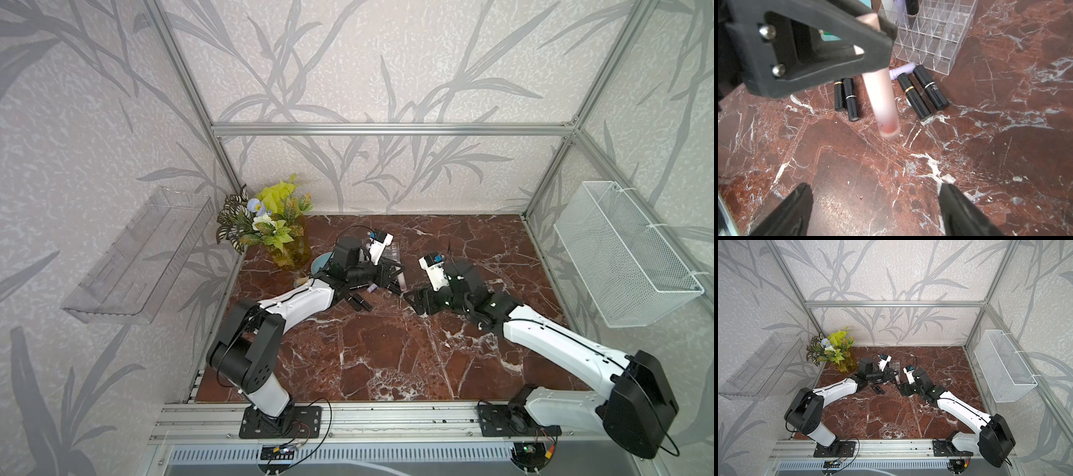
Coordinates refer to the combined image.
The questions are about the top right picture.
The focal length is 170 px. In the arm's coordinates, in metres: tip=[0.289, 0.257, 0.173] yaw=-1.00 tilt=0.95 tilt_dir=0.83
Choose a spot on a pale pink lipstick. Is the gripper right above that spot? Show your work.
Pale pink lipstick: pixel (882, 98)
Going straight down, the gripper lands at: (915, 183)
Offset right in the image: about 0.004 m
Offset up in the image: about 0.054 m
Image right, in the arm's axes = (cos(yaw), sin(yaw)) = (cos(-1.00), sin(-1.00)) = (0.540, -0.841)
Image up, in the arm's axes = (-sin(yaw), cos(yaw)) = (0.841, 0.540)
Move = offset right * image right + offset up * image up = 0.004 * (0.540, -0.841) + 0.054 * (0.841, 0.540) = (0.048, 0.026) m
New position = tip + move = (0.289, 0.257) + (0.048, 0.026) = (0.337, 0.283) m
Length of the move = sqrt(0.048^2 + 0.026^2) = 0.055 m
Lined up (within 0.02 m)? 0.055 >= 0.02, so no
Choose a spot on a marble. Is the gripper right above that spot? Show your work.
Marble: pixel (1005, 150)
Going straight down, the gripper lands at: (915, 183)
Offset right in the image: about 0.116 m
Offset up in the image: about 0.036 m
Image right, in the arm's axes = (cos(yaw), sin(yaw)) = (cos(-1.00), sin(-1.00)) = (0.540, -0.841)
Image up, in the arm's axes = (-sin(yaw), cos(yaw)) = (0.841, 0.540)
Move = offset right * image right + offset up * image up = 0.116 * (0.540, -0.841) + 0.036 * (0.841, 0.540) = (0.093, -0.078) m
New position = tip + move = (0.289, 0.257) + (0.093, -0.078) = (0.382, 0.179) m
Length of the move = sqrt(0.093^2 + (-0.078)^2) = 0.121 m
Lined up (within 0.02 m)? 0.121 >= 0.02, so no
